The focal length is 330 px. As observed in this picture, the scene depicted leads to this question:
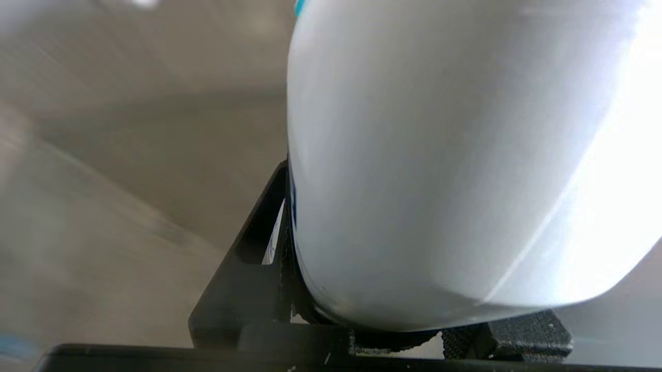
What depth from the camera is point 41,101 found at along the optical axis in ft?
2.079

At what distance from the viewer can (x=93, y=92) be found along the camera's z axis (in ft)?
1.997

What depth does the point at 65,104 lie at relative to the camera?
24.76 inches

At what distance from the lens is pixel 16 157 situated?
2.307 ft

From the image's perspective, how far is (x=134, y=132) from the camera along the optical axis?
0.654 meters

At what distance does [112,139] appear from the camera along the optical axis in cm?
66.6

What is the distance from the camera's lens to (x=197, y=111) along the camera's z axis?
61.9 cm
